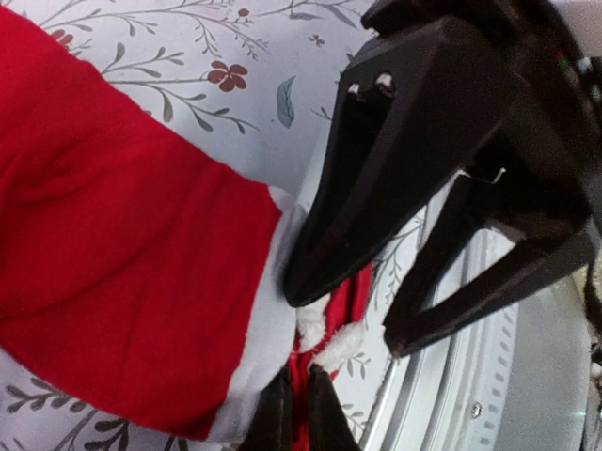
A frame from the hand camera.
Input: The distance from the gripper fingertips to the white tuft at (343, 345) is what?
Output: 1.9 cm
